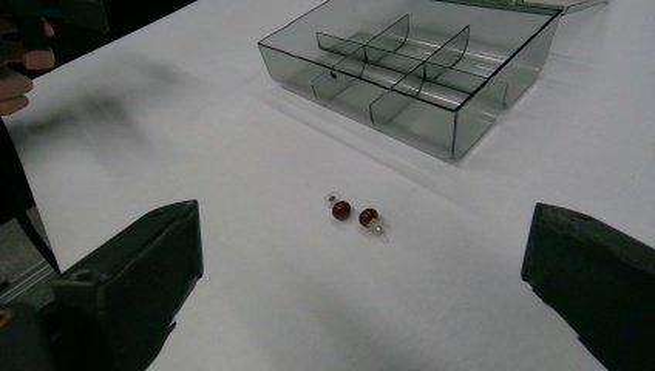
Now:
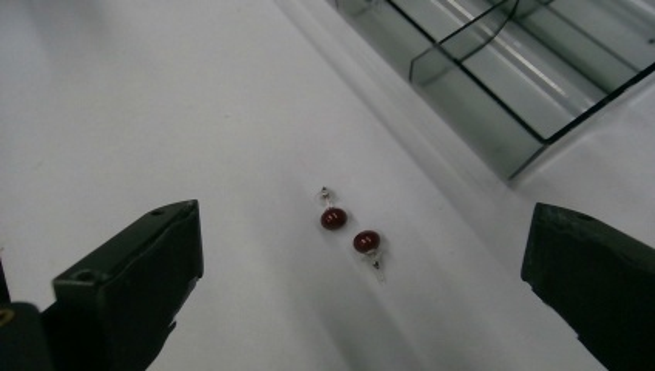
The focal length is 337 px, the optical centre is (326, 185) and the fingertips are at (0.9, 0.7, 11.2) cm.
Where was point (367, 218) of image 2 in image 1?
[365, 206]
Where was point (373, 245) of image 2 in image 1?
[373, 216]
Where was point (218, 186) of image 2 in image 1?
[251, 215]
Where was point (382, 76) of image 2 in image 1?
[355, 129]
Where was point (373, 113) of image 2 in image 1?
[354, 148]
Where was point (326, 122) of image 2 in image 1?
[322, 160]
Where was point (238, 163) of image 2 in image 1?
[263, 197]
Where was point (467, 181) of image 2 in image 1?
[427, 170]
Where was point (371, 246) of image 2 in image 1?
[372, 217]
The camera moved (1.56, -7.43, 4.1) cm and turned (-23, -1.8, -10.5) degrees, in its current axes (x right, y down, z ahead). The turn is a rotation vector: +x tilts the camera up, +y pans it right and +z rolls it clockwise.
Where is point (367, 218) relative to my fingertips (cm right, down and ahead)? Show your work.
Same point in image 1: (365, 206)
Lens distortion: small
Corrected for the turn = (365, 206) rotated by (23, 1.8, 10.5) degrees = (386, 75)
Shift in y = 75 − 218 = -143 px
Pixels from centre = 75 − 185 = -110 px
Depth = (focal length × move down − pixels from centre × move ahead) ÷ shift = (337 × (-7.43) − (-110) × 4.1) ÷ (-143) = (-2503.91 − (-451)) ÷ (-143) = -2052.91 ÷ (-143) = 14.4 cm
Right of the camera = (x − centre x) × depth ÷ focal length = (367 − 326) × 14.4 ÷ 337 = 1.8 cm
Down from the camera = (y − centre y) × depth ÷ focal length = (218 − 185) × 14.4 ÷ 337 = 1.4 cm
Offset = (right, down, depth) − fingertips = (1.8, 1.4, 14.4) − (0.9, 0.7, 11.2) = (0.9, 0.7, 3.2) cm
Between the fingers? no
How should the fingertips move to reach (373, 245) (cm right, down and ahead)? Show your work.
Same point in image 1: (373, 216)
Lens distortion: small
Corrected for the turn = (373, 216) rotated by (23, 1.8, 10.5) degrees = (392, 88)
Shift in y = 88 − 245 = -157 px
Pixels from centre = 88 − 185 = -97 px
Depth = (focal length × move down − pixels from centre × move ahead) ÷ shift = (337 × (-7.43) − (-97) × 4.1) ÷ (-157) = (-2503.91 − (-397.7)) ÷ (-157) = -2106.21 ÷ (-157) = 13.4 cm
Right of the camera = (x − centre x) × depth ÷ focal length = (373 − 326) × 13.4 ÷ 337 = 1.9 cm
Down from the camera = (y − centre y) × depth ÷ focal length = (245 − 185) × 13.4 ÷ 337 = 2.4 cm
Offset = (right, down, depth) − fingertips = (1.9, 2.4, 13.4) − (0.9, 0.7, 11.2) = (1.0, 1.7, 2.2) cm
Between the fingers? no
